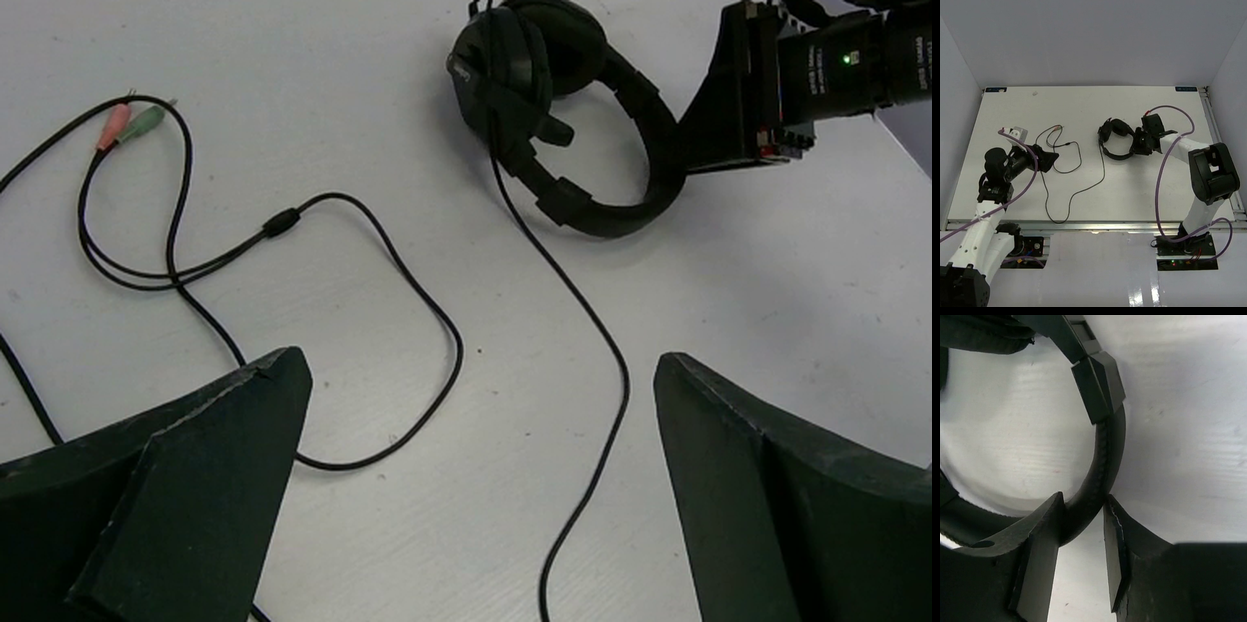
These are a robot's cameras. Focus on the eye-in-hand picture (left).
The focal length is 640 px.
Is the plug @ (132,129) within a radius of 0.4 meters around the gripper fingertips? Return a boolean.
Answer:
true
